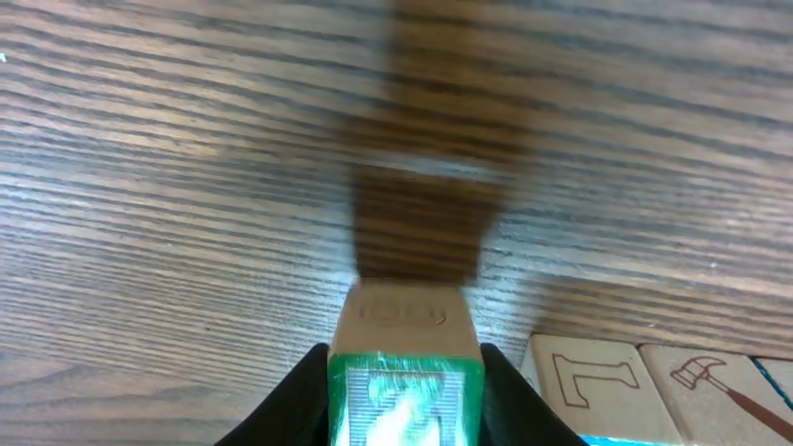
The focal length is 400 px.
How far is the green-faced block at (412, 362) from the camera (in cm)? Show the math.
True span ≈ 3.0 cm
Opposite edges: (327, 362), (482, 362)
Span in the image = 482 - 327 = 155 px
Distance from the camera = focal length * true span / span in the image = 400 * 3.0 / 155 = 7.7 cm
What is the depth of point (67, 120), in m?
0.10
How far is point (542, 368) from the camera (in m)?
0.10
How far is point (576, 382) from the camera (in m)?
0.10
